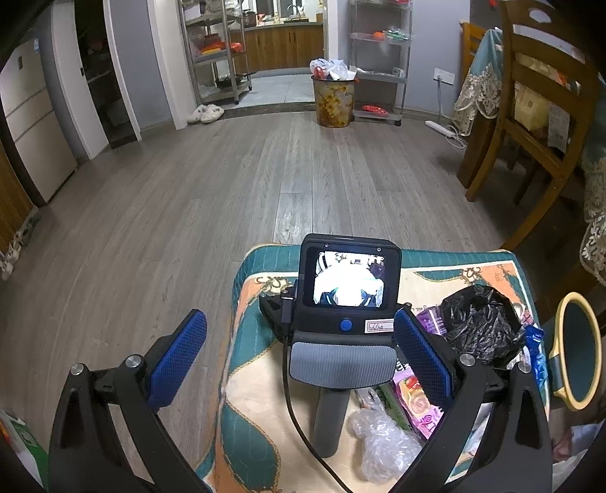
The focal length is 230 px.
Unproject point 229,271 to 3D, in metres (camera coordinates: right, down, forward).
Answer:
(-0.196, 0.063, 0.624)

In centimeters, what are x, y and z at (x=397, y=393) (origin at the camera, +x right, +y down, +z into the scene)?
(10.1, 15.1, 19.5)

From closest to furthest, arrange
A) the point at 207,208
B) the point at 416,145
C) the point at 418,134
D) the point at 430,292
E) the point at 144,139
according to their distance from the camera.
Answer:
1. the point at 430,292
2. the point at 207,208
3. the point at 416,145
4. the point at 418,134
5. the point at 144,139

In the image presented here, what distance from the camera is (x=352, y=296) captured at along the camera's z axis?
18.1 cm

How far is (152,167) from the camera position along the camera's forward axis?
1.067 meters

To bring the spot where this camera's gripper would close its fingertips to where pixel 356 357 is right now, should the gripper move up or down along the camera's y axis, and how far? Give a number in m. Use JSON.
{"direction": "down", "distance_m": 0.048}

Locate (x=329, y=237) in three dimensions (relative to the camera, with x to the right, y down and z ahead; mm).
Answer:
(24, -9, 195)

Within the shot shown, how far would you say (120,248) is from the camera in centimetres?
70.4

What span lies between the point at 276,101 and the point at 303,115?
0.468m

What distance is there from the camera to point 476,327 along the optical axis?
0.214 meters

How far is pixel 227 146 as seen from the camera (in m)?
1.101

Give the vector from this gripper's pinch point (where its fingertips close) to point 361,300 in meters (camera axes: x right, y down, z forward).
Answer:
(0.049, 0.006, 0.049)

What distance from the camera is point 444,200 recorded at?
781 millimetres

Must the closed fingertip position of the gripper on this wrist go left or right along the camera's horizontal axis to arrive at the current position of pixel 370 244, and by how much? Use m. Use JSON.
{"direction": "right", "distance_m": 0.057}

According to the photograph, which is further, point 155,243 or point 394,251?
point 155,243

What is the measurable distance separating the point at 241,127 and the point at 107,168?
1065mm

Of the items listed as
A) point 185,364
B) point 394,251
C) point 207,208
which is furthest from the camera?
point 207,208

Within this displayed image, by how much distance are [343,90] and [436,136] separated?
0.658m

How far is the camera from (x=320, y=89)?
102.3cm

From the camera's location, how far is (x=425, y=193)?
0.803m

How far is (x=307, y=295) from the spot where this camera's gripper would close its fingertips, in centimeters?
5.6

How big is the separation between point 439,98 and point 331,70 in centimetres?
85.5

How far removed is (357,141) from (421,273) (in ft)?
3.130

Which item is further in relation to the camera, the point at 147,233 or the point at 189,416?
the point at 147,233

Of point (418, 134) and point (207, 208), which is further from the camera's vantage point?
point (418, 134)

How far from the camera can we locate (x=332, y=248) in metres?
0.188

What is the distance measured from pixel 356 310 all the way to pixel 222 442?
8.86 inches
